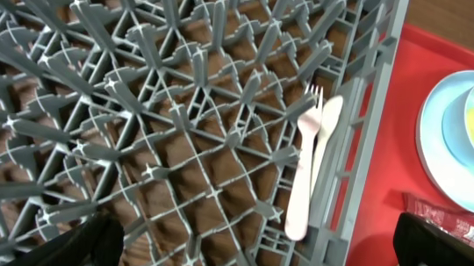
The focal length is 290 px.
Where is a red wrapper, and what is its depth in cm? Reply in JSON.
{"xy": [465, 226], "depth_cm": 34.1}
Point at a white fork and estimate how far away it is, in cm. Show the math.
Location: (309, 118)
Opposite edges: (294, 240), (314, 85)
Size in pixels = √((314 - 294)² + (240 - 85)²) = 156 px
True size ≈ 17.9 cm
Distance = focal length · true size / size in pixels = 290 · 17.9 / 156 = 33.3 cm
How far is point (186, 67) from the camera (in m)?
0.32
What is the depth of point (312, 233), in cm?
27.5
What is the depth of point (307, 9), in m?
0.34
